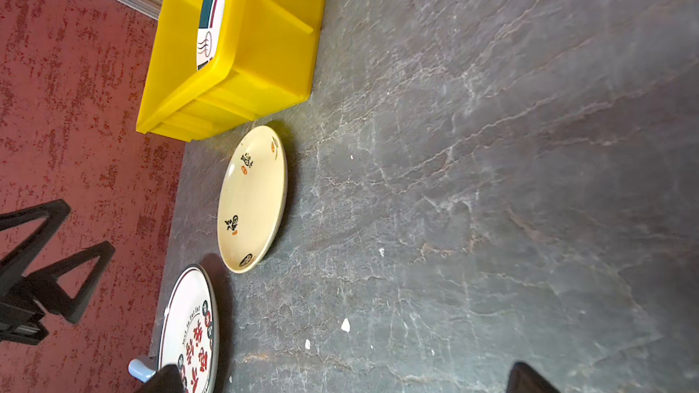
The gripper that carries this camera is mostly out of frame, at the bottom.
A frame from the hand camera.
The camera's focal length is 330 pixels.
What is the projected distance from the fingertips to the yellow plastic bin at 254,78 along the approach direction? I need it in metres.
0.24 meters
Is the yellow plastic bin on the left or right of the gripper as seen in the photo?
left
How far would my fingertips travel in a straight line to get to the plate at 254,179? I need it in metres.
0.32 meters
Find how much the yellow plastic bin is above or below the end effector axis, per the wrist camera. I need it in metres.
up 0.04 meters
